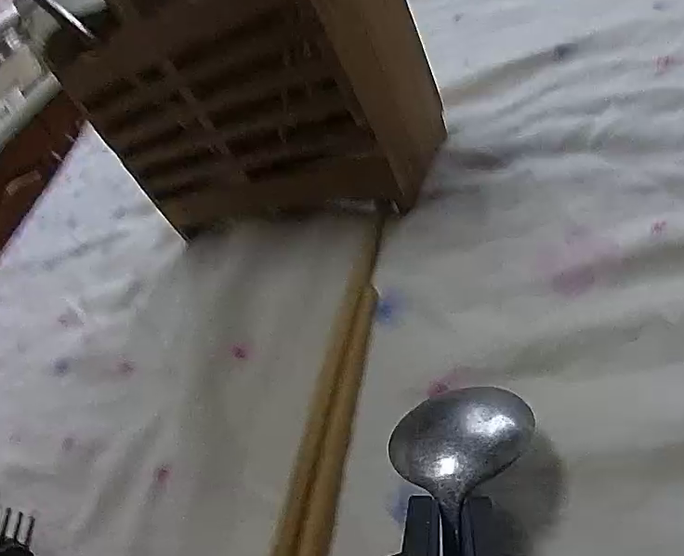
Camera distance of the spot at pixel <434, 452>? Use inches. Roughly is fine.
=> 5 inches
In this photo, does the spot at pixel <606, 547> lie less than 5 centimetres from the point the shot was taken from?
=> No
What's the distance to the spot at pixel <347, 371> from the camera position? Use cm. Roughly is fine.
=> 18 centimetres
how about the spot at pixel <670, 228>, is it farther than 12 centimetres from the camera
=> Yes
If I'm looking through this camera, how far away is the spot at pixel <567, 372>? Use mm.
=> 146 millimetres
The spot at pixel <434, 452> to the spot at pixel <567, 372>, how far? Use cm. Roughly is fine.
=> 5 centimetres
